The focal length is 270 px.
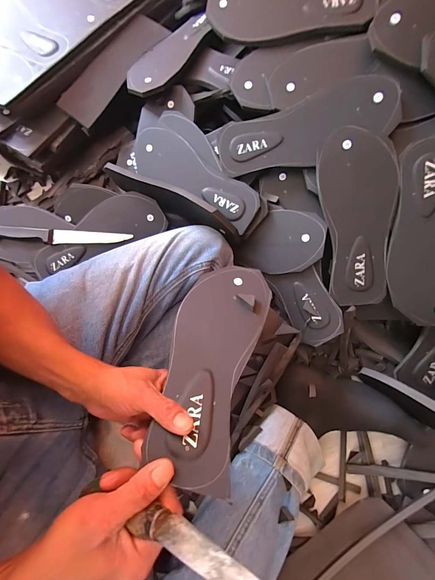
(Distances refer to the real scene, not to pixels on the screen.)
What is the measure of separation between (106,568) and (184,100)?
59.7 centimetres

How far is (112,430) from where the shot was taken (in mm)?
395

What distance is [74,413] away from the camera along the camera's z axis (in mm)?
360

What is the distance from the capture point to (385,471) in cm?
42.1

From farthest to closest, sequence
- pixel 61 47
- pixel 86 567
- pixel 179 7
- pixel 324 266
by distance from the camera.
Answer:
pixel 179 7
pixel 61 47
pixel 324 266
pixel 86 567

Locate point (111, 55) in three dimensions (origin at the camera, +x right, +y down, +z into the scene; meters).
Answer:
(-0.192, -0.422, 0.494)

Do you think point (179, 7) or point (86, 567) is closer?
point (86, 567)

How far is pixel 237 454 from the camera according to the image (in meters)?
0.408

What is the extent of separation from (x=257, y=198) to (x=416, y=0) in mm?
302

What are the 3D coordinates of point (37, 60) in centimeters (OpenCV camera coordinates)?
(-30.6, -39.0, 46.5)

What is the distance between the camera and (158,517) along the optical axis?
0.201 meters

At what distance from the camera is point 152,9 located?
1.692 ft

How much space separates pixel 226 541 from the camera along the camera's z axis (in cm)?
32.9

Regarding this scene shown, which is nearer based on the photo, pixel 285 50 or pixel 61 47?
pixel 285 50

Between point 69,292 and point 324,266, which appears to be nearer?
point 69,292

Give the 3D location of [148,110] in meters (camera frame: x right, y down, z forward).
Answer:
(-0.124, -0.323, 0.492)

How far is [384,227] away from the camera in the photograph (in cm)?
38.9

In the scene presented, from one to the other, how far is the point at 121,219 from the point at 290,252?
11.48 inches

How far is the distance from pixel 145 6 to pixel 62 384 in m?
0.654

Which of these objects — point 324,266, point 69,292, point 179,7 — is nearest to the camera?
point 69,292

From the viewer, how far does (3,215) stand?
19.23 inches

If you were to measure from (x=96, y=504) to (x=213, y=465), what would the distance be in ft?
0.302

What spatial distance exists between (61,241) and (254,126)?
14.69 inches
